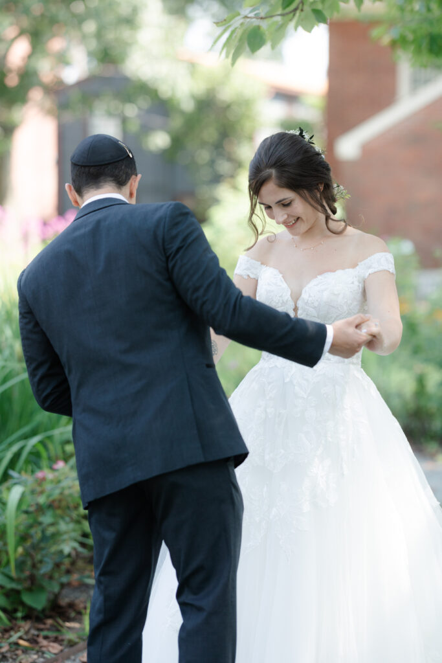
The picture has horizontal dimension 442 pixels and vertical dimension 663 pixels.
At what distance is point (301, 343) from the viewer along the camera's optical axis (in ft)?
7.27

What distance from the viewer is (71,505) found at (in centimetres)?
377

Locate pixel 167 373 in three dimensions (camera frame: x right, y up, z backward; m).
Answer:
(-0.16, -0.12, -2.13)

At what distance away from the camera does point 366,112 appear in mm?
16297

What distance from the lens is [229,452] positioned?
2.17 metres

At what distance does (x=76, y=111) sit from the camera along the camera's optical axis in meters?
17.5

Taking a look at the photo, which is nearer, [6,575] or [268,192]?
[268,192]

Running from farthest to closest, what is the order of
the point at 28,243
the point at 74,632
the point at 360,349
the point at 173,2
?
the point at 173,2, the point at 28,243, the point at 74,632, the point at 360,349

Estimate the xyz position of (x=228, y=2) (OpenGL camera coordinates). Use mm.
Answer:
(177, 8186, -18062)

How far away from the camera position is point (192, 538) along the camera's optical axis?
217 centimetres

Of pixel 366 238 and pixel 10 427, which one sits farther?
pixel 10 427

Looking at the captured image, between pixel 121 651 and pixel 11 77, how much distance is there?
51.4 ft

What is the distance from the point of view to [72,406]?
2.31 metres

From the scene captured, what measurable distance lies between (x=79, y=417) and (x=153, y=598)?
3.46 ft

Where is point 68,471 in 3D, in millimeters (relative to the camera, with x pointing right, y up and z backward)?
(-797, -731, -3781)

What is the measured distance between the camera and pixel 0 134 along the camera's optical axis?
17000 millimetres

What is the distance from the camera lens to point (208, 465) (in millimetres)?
2158

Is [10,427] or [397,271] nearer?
[10,427]

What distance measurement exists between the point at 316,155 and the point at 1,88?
14.2m

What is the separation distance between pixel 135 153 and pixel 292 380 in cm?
2291

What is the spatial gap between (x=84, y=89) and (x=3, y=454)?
1927 cm

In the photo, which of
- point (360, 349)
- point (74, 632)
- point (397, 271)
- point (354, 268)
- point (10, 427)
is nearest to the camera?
point (360, 349)

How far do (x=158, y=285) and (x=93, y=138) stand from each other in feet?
1.69
